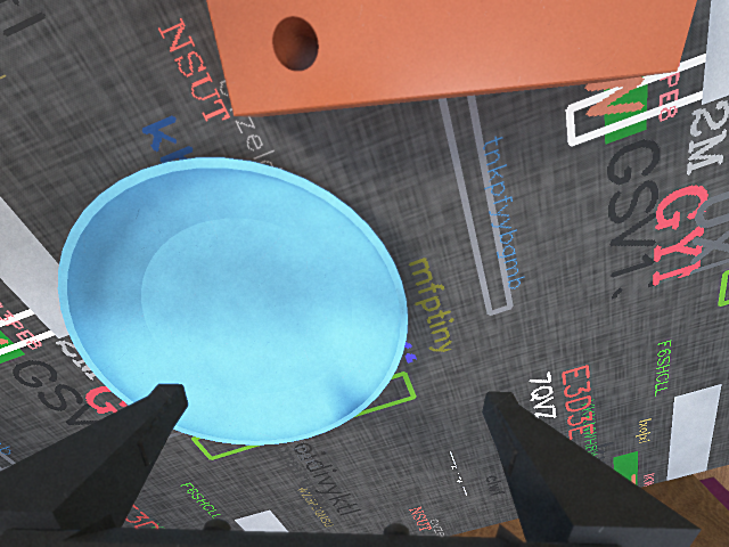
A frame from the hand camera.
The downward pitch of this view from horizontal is 64°.
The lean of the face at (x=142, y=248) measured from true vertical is 71°.
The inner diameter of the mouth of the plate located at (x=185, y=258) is 15.0 centimeters.
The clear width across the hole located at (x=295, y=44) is 1.3 centimeters.
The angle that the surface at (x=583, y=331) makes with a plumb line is 90°.
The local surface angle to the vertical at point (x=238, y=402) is 70°.
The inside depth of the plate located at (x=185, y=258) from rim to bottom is 1.3 centimeters.
